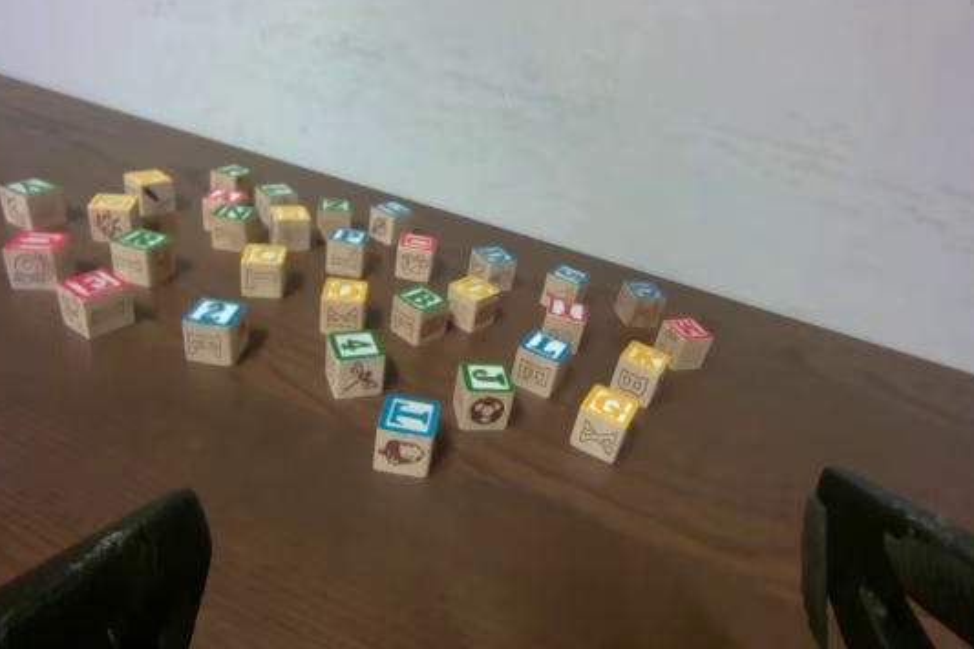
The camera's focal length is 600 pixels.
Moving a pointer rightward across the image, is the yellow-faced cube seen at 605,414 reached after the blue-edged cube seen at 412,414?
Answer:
yes
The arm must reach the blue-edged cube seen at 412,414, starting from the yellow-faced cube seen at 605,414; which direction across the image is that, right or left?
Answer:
left
